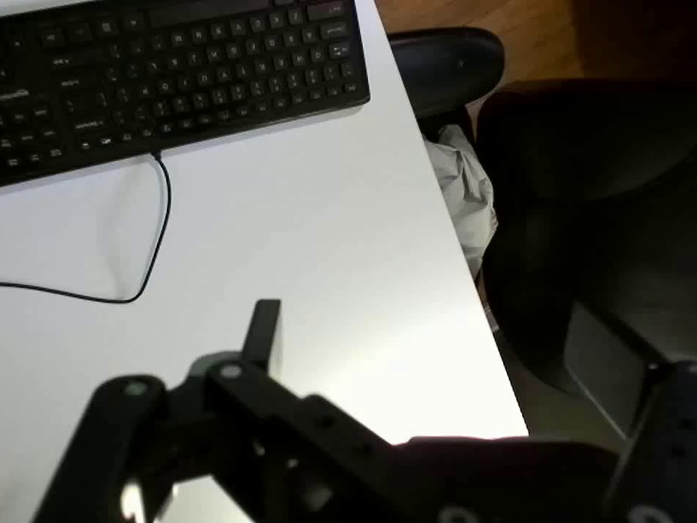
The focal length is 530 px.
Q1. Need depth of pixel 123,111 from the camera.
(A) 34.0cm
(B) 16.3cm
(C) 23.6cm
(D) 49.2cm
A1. D

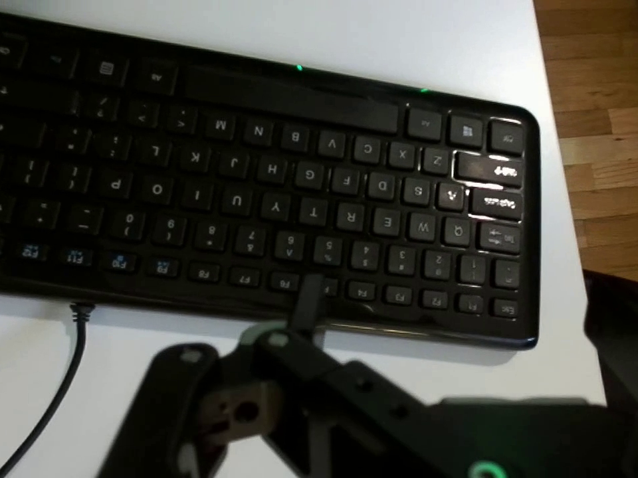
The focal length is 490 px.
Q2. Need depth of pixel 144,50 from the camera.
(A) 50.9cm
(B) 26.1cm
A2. B

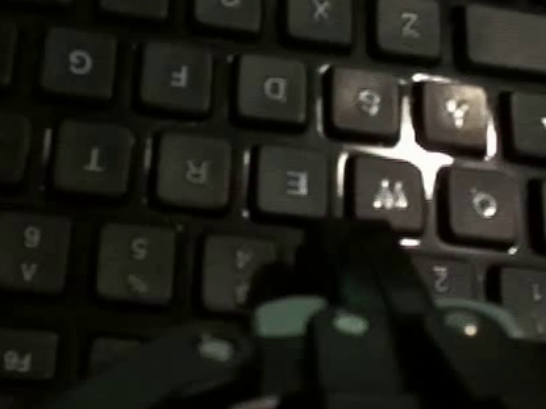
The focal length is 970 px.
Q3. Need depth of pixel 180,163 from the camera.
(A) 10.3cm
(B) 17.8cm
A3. B

